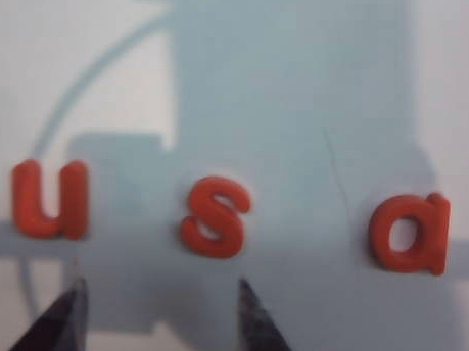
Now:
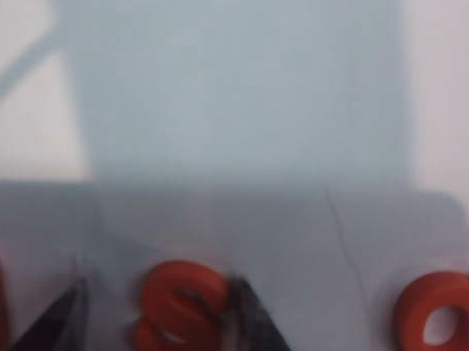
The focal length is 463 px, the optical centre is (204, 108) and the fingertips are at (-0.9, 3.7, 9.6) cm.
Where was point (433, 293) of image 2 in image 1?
[397, 207]
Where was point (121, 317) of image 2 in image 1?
[172, 216]
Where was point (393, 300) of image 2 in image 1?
[370, 214]
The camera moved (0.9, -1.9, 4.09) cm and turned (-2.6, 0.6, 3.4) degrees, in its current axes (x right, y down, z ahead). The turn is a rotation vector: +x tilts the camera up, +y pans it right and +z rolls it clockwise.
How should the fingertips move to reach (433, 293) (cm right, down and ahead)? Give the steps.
In image 1: (397, 207)
Lens distortion: small
Corrected for the turn = (397, 207) rotated by (2.6, -0.6, -3.4) degrees = (395, 174)
Shift in y = 174 − 293 = -119 px
Pixels from centre = 174 − 108 = 66 px
Depth = (focal length × move down − pixels from centre × move ahead) ÷ shift = (463 × (-1.9) − 66 × 4.09) ÷ (-119) = (-879.7 − 269.94) ÷ (-119) = -1149.64 ÷ (-119) = 9.7 cm
Right of the camera = (x − centre x) × depth ÷ focal length = (433 − 204) × 9.7 ÷ 463 = 4.8 cm
Down from the camera = (y − centre y) × depth ÷ focal length = (293 − 108) × 9.7 ÷ 463 = 3.9 cm
Offset = (right, down, depth) − fingertips = (4.8, 3.9, 9.7) − (-0.9, 3.7, 9.6) = (5.7, 0.2, 0.1) cm
Would the fingertips close on that exact spot? no
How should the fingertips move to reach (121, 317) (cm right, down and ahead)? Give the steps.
In image 1: (172, 216)
Lens distortion: small
Corrected for the turn = (172, 216) rotated by (2.6, -0.6, -3.4) degrees = (173, 196)
Shift in y = 196 − 317 = -121 px
Pixels from centre = 196 − 108 = 88 px
Depth = (focal length × move down − pixels from centre × move ahead) ÷ shift = (463 × (-1.9) − 88 × 4.09) ÷ (-121) = (-879.7 − 359.92) ÷ (-121) = -1239.62 ÷ (-121) = 10.2 cm
Right of the camera = (x − centre x) × depth ÷ focal length = (121 − 204) × 10.2 ÷ 463 = -1.8 cm
Down from the camera = (y − centre y) × depth ÷ focal length = (317 − 108) × 10.2 ÷ 463 = 4.6 cm
Offset = (right, down, depth) − fingertips = (-1.8, 4.6, 10.2) − (-0.9, 3.7, 9.6) = (-0.9, 0.9, 0.6) cm
Would the fingertips close on that exact spot? maybe
